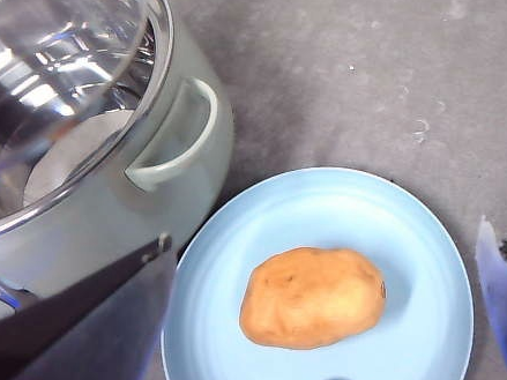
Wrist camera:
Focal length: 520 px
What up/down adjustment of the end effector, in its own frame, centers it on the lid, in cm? 2.0 centimeters up in the wrist view.
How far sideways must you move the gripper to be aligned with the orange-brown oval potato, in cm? Close to 1.0 centimeters left.
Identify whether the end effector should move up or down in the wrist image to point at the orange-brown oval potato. Down, in its own frame.
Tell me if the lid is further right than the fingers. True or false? False
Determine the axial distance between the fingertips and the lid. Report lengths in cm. 30.4 centimeters more.
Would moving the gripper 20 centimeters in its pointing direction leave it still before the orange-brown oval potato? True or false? False
